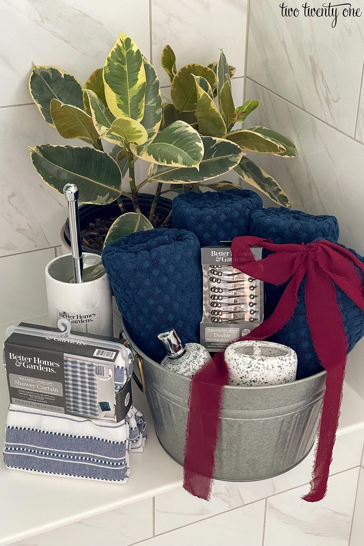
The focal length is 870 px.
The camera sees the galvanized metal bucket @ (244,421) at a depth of 142.9 centimetres.
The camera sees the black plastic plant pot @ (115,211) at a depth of 189.2 centimetres.
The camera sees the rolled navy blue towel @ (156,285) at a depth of 146.0 centimetres.
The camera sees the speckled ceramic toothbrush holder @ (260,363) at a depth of 140.4 centimetres.
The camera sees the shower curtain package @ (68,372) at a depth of 145.6 centimetres.
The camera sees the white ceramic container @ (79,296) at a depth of 155.9 centimetres.
